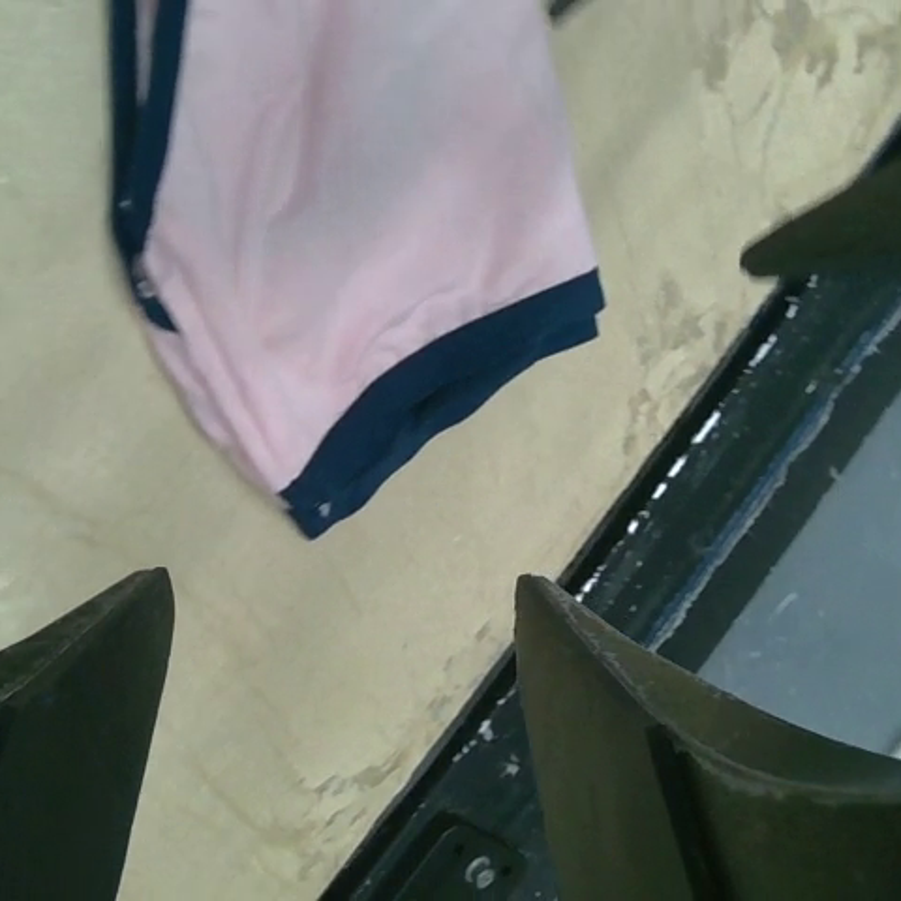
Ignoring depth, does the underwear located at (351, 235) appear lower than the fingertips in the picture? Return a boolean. false
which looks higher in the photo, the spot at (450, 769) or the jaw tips the jaw tips
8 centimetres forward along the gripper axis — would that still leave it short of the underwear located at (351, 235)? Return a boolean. true
